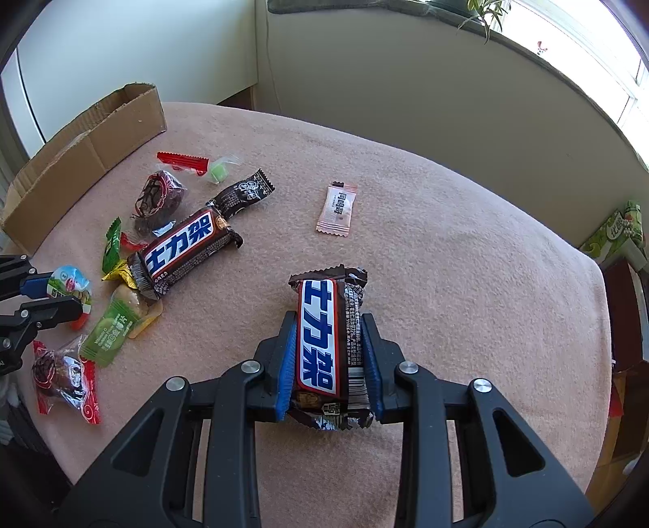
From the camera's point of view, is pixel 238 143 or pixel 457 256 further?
pixel 238 143

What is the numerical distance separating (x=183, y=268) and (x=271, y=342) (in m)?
0.079

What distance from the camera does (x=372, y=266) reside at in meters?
0.153

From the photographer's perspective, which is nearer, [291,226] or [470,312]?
[470,312]

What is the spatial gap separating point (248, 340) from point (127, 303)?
3.09 inches

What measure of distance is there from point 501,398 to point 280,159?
0.222 m

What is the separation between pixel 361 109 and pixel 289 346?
2.097 feet

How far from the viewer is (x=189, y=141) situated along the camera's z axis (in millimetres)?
221

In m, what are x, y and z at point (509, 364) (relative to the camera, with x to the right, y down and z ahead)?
(0.117, 0.068, 0.116)

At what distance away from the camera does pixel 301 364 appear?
0.094 metres

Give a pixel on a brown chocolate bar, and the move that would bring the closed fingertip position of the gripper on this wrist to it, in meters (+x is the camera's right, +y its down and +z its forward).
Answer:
(321,345), offset (-0.003, 0.000, -0.030)

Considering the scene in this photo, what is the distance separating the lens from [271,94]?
0.634 meters

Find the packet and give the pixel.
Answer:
(71, 284)

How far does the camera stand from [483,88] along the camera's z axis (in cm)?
37.8

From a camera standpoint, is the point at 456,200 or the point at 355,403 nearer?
the point at 355,403

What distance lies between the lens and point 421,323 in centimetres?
13.4

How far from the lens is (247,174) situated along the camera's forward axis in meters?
0.194

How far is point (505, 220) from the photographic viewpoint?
0.604 feet

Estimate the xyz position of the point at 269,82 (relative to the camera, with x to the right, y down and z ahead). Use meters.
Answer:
(-0.168, -0.519, 0.601)

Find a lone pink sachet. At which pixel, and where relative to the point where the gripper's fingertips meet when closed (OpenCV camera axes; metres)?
[337, 209], offset (0.007, -0.069, 0.043)
